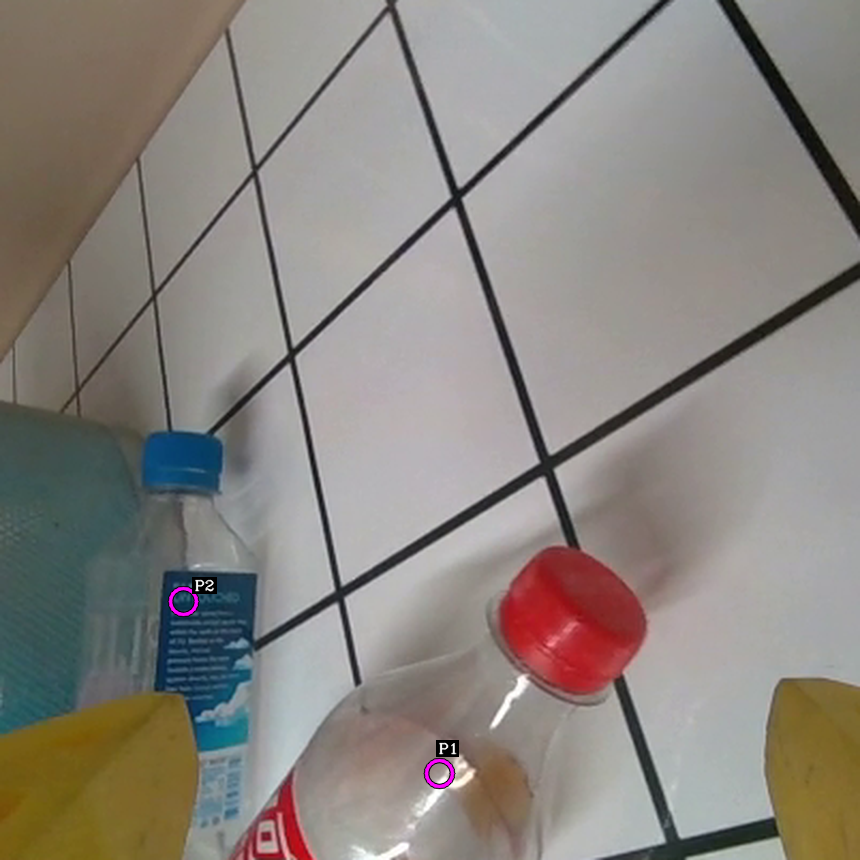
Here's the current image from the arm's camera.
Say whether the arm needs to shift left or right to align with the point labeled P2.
left

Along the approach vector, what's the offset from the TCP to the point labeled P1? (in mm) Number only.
63

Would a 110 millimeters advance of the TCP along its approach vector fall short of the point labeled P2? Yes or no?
yes

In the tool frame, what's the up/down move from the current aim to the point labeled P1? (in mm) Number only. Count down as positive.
80

